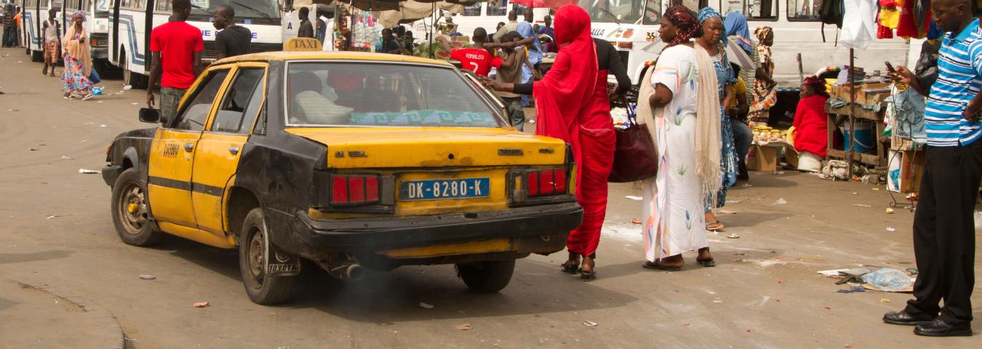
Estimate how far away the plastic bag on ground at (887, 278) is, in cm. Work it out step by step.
Endpoints: (860, 277), (914, 281)
Actual size ≈ 34.3 cm
Size in the image = √((914 − 860)² + (281 − 277)²) = 54 px
Focal length ≈ 1020 px
Depth = focal length × actual size ÷ size in the image = 1020 × 34.3 ÷ 54 = 647.9 cm
